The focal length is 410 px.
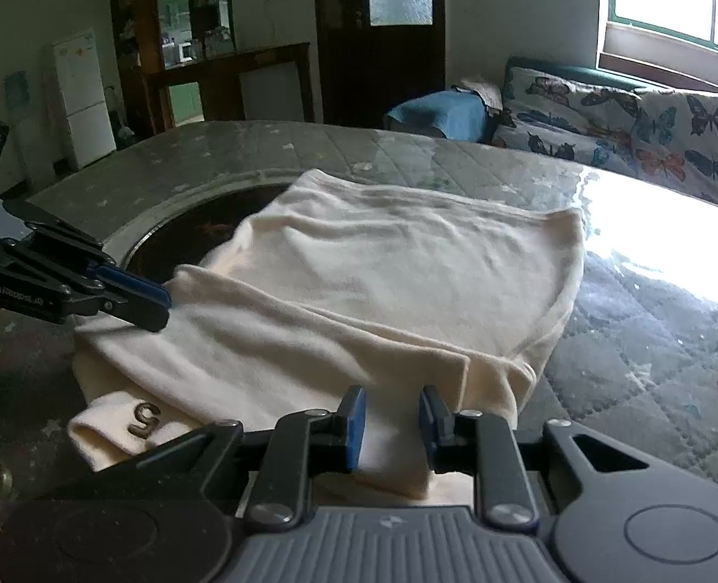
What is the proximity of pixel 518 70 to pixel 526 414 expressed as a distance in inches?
72.15

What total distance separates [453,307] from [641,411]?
0.128 metres

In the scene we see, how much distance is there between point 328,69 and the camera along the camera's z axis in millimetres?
2345

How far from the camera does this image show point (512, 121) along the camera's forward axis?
1485 mm

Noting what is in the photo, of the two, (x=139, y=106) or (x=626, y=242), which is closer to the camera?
(x=626, y=242)

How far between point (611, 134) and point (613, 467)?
1.719m

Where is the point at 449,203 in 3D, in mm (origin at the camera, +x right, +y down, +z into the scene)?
(81, -80, 358)

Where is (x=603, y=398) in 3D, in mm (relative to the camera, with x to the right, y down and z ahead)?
(128, 57, 182)

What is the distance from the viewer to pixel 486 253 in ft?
0.961

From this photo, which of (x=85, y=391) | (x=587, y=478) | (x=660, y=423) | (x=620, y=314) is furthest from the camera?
(x=620, y=314)

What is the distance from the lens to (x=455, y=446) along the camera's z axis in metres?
0.093

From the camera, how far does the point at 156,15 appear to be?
10.653ft

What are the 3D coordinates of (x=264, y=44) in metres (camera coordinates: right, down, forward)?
(-0.692, -1.728, 2.426)

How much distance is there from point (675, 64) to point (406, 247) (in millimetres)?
2425

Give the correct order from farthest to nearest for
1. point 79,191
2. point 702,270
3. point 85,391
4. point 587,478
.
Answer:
point 79,191, point 702,270, point 85,391, point 587,478

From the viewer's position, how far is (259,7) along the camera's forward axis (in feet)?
7.476

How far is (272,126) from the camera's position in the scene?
0.697 metres

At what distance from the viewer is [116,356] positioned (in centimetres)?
21.2

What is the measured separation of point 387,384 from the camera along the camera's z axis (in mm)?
182

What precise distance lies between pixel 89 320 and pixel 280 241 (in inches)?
6.52

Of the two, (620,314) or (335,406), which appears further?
(620,314)

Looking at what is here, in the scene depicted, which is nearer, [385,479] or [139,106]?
[385,479]

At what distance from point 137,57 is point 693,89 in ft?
15.841
